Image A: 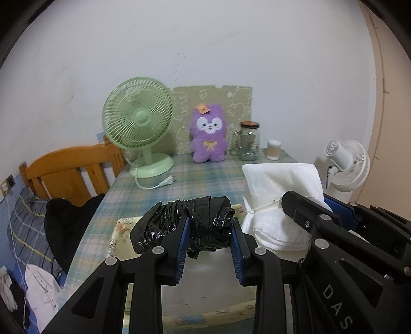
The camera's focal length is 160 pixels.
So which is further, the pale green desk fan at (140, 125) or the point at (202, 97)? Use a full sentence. Seen from the camera, of the pale green desk fan at (140, 125) and the point at (202, 97) the further one is the point at (202, 97).
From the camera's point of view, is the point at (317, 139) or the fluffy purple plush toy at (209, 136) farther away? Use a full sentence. For the fluffy purple plush toy at (209, 136) versus the point at (317, 139), the deeper object is the point at (317, 139).
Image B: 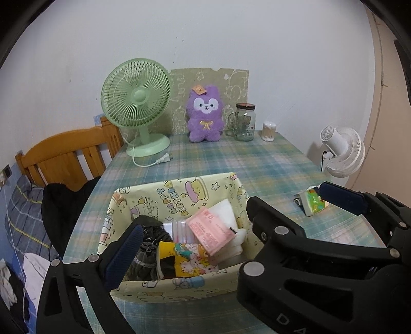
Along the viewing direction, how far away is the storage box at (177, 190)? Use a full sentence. Looking through the camera, the storage box at (177, 190) is about 9.5 inches away.
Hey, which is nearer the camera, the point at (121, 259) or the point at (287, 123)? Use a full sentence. In the depth comparison of the point at (121, 259) and the point at (287, 123), the closer one is the point at (121, 259).
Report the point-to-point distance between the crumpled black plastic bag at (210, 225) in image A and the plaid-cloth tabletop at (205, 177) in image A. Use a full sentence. The segment joining the crumpled black plastic bag at (210, 225) in image A and the plaid-cloth tabletop at (205, 177) in image A has a length of 15.3 inches.
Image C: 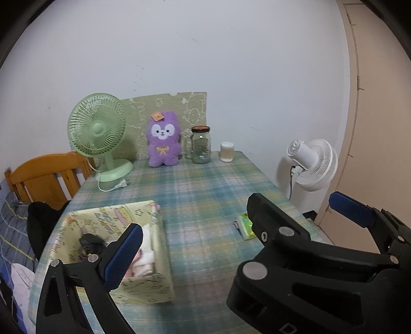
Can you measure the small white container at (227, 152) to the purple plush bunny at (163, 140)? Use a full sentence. In the real scene, the small white container at (227, 152) and the purple plush bunny at (163, 140) are separated by 10.0 inches, point to point.
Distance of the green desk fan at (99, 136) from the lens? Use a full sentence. Relative to the camera, the green desk fan at (99, 136) sits at a depth of 15.7 inches.
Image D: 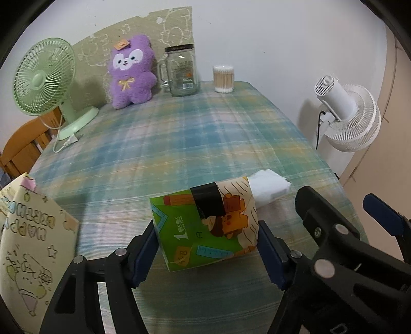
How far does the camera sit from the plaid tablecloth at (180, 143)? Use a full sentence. In this image, the depth of the plaid tablecloth at (180, 143) is roughly 8.9 inches.
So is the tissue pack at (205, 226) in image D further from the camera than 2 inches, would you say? yep
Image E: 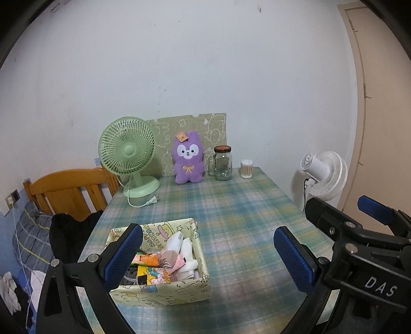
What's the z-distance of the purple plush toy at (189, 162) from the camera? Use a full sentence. The purple plush toy at (189, 162) has a depth from the camera of 25.6 inches.
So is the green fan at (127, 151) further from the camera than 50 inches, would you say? nope
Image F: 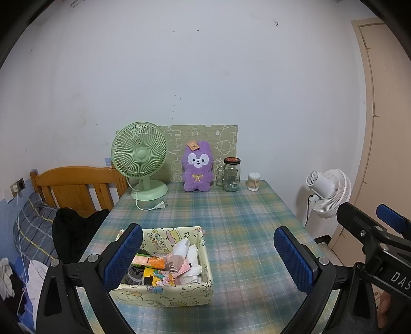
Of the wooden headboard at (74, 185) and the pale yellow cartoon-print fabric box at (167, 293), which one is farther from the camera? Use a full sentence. Ranking the pale yellow cartoon-print fabric box at (167, 293) and the wooden headboard at (74, 185) by depth, the farther comes out as the wooden headboard.
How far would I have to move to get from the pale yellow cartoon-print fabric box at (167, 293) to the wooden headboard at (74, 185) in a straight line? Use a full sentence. Measured in 3D, the distance from the pale yellow cartoon-print fabric box at (167, 293) to the wooden headboard at (74, 185) is 36.0 inches.
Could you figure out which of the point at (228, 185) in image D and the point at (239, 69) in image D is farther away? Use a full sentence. Given the point at (228, 185) in image D and the point at (239, 69) in image D, the farther one from the lens is the point at (239, 69) in image D.
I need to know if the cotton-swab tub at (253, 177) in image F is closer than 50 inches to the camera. yep
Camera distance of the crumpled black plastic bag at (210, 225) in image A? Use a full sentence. The crumpled black plastic bag at (210, 225) in image A is at a depth of 4.3 inches.
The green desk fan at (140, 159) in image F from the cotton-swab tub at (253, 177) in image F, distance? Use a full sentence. As the crow flies, the green desk fan at (140, 159) in image F to the cotton-swab tub at (253, 177) in image F is 18.8 inches.
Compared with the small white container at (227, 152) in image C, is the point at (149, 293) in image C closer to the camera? yep
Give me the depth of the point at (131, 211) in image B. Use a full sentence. In camera coordinates, the point at (131, 211) in image B has a depth of 9.6 inches.
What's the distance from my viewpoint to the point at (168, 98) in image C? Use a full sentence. From the lens, the point at (168, 98) in image C is about 22.9 inches away.
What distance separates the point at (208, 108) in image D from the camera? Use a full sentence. Relative to the camera, the point at (208, 108) in image D sits at a depth of 11.8 inches.
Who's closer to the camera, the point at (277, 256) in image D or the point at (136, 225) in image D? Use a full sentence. Of the point at (277, 256) in image D and the point at (136, 225) in image D, the lower depth value goes to the point at (277, 256) in image D.
